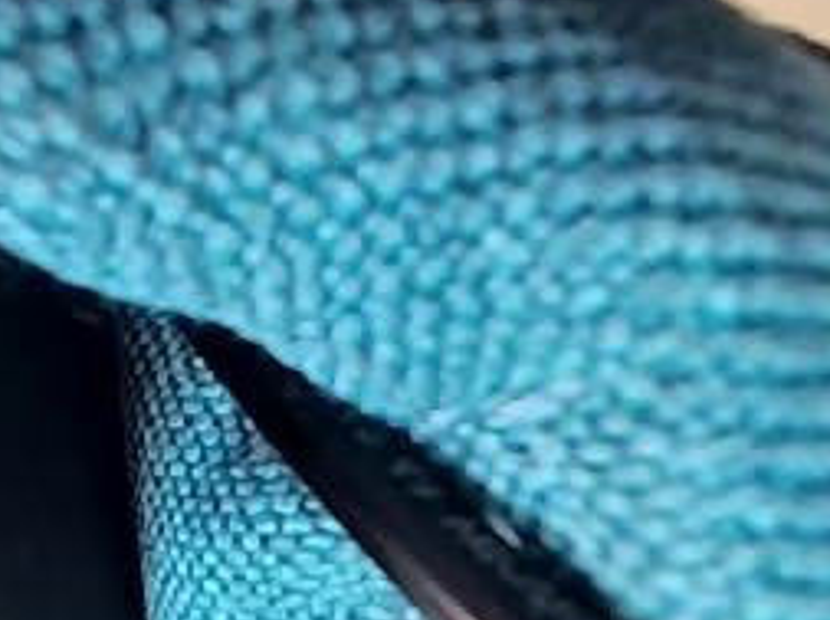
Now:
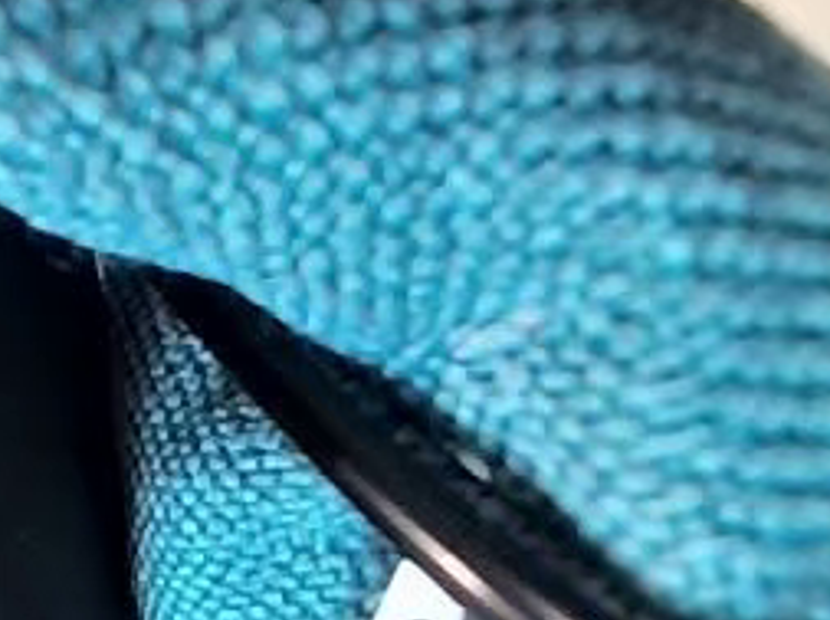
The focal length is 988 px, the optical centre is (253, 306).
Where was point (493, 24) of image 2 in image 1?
moved
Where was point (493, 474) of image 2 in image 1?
moved
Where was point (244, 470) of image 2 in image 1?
moved
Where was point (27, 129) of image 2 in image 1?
moved
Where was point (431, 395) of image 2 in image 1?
moved
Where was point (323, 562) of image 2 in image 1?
moved
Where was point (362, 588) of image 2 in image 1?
moved
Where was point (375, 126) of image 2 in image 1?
moved
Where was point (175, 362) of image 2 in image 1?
moved
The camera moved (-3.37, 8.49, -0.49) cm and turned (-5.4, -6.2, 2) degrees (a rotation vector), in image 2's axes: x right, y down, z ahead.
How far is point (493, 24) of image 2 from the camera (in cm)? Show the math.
Same point in image 1: it moved, so can't triangulate
Depth by eye ≈ 5.3 cm
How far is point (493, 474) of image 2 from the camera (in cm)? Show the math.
Same point in image 1: it moved, so can't triangulate
Depth by eye ≈ 5.8 cm
